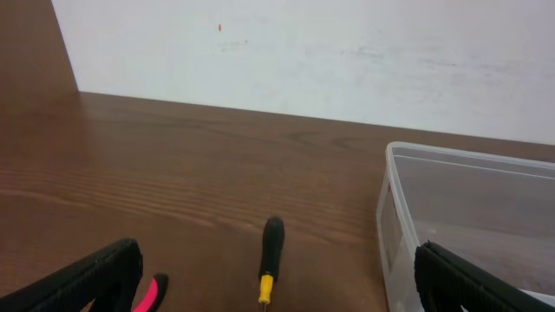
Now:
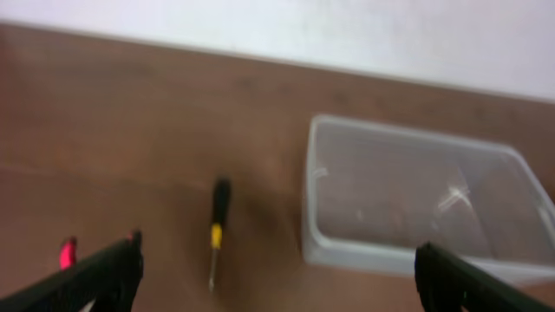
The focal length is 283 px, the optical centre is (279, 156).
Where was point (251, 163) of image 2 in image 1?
[308, 206]
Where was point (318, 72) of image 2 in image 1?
[373, 128]
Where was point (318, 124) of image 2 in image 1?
[394, 148]
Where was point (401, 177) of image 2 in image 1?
[505, 230]
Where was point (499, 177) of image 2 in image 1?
out of view
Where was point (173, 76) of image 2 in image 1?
[223, 128]
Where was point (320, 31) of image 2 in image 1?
[373, 85]
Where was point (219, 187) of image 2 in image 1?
[269, 225]
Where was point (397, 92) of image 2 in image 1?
[466, 145]
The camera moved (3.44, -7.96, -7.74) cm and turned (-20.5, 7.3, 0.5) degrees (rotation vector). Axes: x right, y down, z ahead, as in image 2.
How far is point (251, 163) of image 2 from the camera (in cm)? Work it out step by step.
Match in image 1: (308, 206)
Lens distortion: small
With the camera's turn undone = (308, 206) rotated by (20.5, -7.3, -0.5) degrees = (271, 103)
Shift in y = 103 - 163 = -60 px
Pixels from centre = 103 - 156 = -53 px
Depth = (focal length × move down - pixels from centre × move ahead) / shift = (283 × (-7.96) - (-53) × (-7.74)) / (-60) = (-2252.68 - 410.22) / (-60) = -2662.9 / (-60) = 44.4 cm
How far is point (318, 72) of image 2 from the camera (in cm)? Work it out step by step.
Match in image 1: (373, 128)
Lens distortion: small
With the camera's turn undone = (373, 128) rotated by (20.5, -7.3, -0.5) degrees = (341, 19)
Shift in y = 19 - 72 = -53 px
Pixels from centre = 19 - 156 = -137 px
Depth = (focal length × move down - pixels from centre × move ahead) / shift = (283 × (-7.96) - (-137) × (-7.74)) / (-53) = (-2252.68 - 1060.38) / (-53) = -3313.06 / (-53) = 62.5 cm
